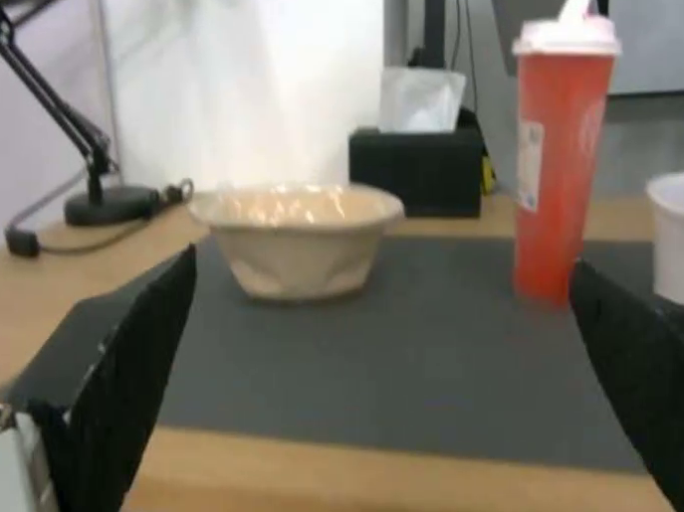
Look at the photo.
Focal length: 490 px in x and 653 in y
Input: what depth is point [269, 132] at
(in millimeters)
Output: 915
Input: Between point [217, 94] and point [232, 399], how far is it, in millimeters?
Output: 669
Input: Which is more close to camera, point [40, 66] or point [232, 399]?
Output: point [232, 399]
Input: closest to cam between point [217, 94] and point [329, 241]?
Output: point [329, 241]
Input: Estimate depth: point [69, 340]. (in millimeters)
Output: 88
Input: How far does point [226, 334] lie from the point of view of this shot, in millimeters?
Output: 429
